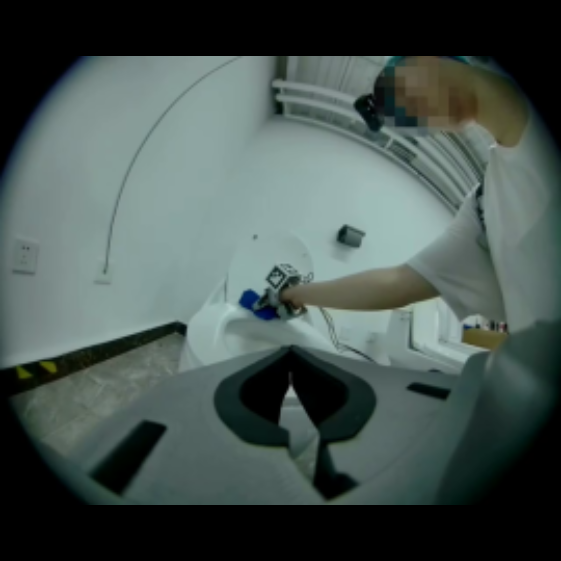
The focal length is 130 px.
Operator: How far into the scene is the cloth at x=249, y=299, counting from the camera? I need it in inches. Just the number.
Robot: 18.0
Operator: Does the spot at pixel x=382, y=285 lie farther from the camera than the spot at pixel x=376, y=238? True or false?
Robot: False
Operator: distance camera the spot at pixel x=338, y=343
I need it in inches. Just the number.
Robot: 35.5
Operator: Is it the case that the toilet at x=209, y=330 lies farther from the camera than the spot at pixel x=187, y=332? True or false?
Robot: True
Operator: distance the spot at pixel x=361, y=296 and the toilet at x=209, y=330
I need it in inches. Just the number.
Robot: 13.2
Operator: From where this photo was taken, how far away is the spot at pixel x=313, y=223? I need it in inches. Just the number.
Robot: 36.8
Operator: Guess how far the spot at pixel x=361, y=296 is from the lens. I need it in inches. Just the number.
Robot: 10.9
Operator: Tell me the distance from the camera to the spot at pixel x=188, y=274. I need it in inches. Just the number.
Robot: 34.4
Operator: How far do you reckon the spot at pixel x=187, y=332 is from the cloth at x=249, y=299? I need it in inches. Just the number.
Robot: 10.8
